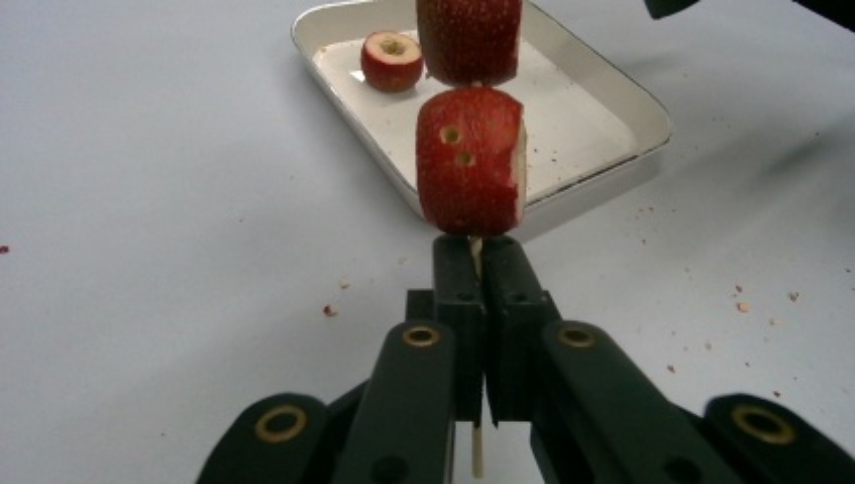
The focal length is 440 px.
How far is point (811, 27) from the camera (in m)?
0.38
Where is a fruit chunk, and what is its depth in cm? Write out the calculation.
Pixel: (470, 126)
Endpoints: (470, 87), (470, 234)
Size in the image = 234 - 87 = 147 px
Real size: about 2.9 cm
Depth = focal length * real size / size in the image = 440 * 2.9 / 147 = 8.7 cm
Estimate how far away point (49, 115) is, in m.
0.17
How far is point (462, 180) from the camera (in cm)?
8.3
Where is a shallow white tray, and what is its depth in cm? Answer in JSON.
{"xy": [597, 124], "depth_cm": 22.7}
